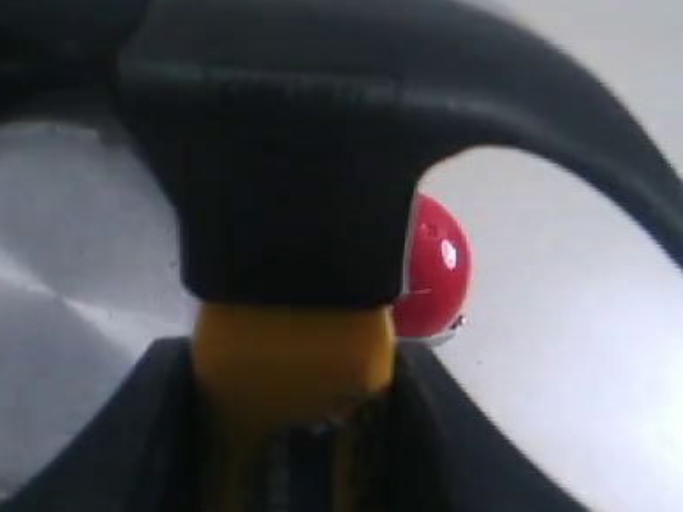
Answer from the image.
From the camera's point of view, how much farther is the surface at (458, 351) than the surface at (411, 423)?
45.9 cm

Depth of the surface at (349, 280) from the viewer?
9.6 cm

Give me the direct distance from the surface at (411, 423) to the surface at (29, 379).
35.9 cm

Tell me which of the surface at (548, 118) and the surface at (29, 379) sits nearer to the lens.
the surface at (548, 118)

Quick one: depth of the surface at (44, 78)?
8.4 cm

